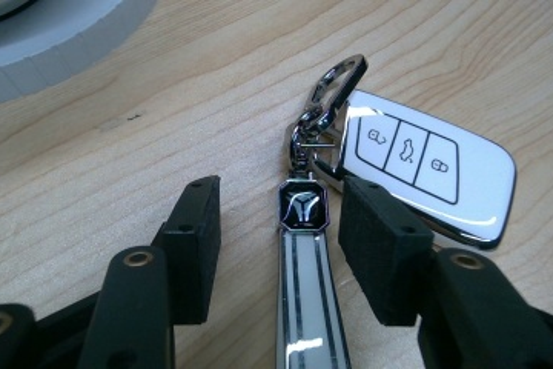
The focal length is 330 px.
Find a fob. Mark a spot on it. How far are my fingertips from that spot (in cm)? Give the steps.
Where the fingertips would meet: at (277, 206), depth ≈ 11.4 cm
Fob: at (441, 168), depth ≈ 10.8 cm
Forward = object depth - fingertip depth = 10.8 - 11.4 = -0.6 cm
Right of the fingertips ≈ 5.3 cm
Down from the fingertips ≈ -1.3 cm
Total distance = sqrt(forward^2 + right^2 + down^2) = sqrt((-0.6)^2 + 5.3^2 + (-1.3)^2) = 5.5 cm
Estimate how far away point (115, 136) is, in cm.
12.4
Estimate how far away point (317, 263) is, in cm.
8.6
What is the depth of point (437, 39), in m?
0.153
